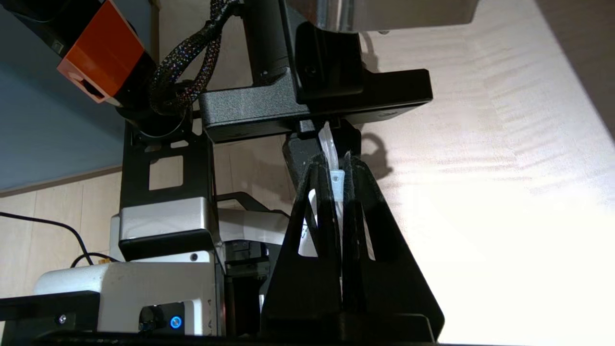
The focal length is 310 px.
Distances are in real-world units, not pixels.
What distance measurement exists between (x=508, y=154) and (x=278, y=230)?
626 millimetres

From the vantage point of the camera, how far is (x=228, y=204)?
89.8 cm

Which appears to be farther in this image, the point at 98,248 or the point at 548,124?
the point at 98,248

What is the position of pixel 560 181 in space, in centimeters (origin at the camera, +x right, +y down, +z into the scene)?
(21.2, 0.8, 25.8)

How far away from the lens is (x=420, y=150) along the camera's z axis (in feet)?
0.94

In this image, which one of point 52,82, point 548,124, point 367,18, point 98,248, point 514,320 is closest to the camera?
point 367,18

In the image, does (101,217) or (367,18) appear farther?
(101,217)

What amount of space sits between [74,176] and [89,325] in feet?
4.29

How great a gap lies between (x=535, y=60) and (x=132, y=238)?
0.57m

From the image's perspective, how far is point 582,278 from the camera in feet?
0.77

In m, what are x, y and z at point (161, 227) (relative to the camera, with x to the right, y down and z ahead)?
(-0.232, 0.087, 0.485)

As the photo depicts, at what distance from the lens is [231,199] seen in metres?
0.90

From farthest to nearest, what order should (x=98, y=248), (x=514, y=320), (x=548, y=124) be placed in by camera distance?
(x=98, y=248), (x=548, y=124), (x=514, y=320)

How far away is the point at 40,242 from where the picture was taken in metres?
1.20

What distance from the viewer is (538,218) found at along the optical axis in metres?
0.25

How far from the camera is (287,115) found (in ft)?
0.47

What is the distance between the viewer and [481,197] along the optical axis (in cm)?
26.3

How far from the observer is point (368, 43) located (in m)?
0.33

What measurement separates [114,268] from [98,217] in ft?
3.84

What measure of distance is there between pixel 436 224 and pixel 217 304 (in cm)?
35.9

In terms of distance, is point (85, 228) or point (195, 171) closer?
point (195, 171)

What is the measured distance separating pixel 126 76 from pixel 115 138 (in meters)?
0.77

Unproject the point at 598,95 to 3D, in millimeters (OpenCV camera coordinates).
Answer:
(261, -69, 277)
